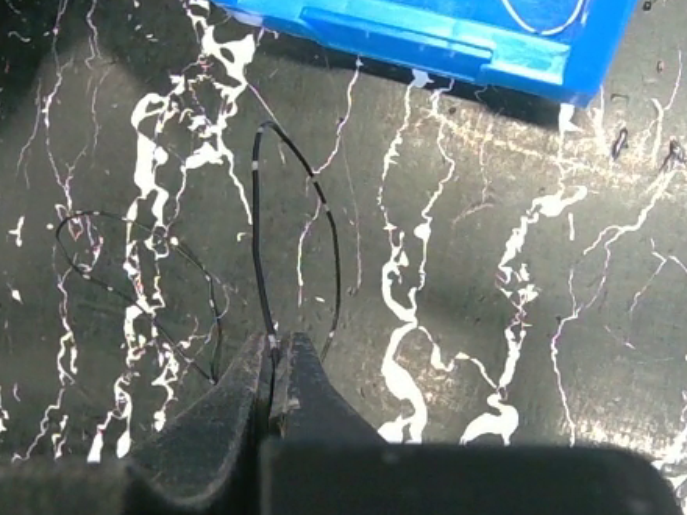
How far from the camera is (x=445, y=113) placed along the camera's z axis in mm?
305

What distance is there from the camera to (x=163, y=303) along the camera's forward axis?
13.32 inches

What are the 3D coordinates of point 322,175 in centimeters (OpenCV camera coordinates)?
(-1.0, -3.8, 31.9)

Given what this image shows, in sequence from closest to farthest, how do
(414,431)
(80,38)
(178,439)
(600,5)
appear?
1. (178,439)
2. (600,5)
3. (414,431)
4. (80,38)

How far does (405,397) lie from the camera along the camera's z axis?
1.033 ft

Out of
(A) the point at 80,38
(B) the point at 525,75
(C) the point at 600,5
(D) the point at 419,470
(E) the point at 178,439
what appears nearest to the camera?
(D) the point at 419,470

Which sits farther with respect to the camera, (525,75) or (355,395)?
(355,395)

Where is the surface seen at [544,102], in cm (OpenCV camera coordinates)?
(8.6, -6.7, 29.6)

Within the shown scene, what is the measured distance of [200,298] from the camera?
13.16 inches

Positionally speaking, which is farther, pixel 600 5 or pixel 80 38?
pixel 80 38

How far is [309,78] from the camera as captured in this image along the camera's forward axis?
12.51 inches

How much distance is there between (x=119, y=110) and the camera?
33.9 centimetres

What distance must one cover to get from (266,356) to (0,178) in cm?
29.2

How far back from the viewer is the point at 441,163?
30.7cm

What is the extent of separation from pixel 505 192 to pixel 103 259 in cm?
20.2

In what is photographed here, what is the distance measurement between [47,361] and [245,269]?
0.124 m

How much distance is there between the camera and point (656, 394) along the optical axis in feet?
0.958

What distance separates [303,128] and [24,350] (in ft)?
0.635

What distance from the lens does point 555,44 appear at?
0.791ft

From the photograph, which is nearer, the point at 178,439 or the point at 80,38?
the point at 178,439

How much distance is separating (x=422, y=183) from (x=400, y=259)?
36mm

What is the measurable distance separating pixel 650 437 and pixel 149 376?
0.237m

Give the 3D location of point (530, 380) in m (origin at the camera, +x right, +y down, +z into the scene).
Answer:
(0.082, 0.054, 0.303)
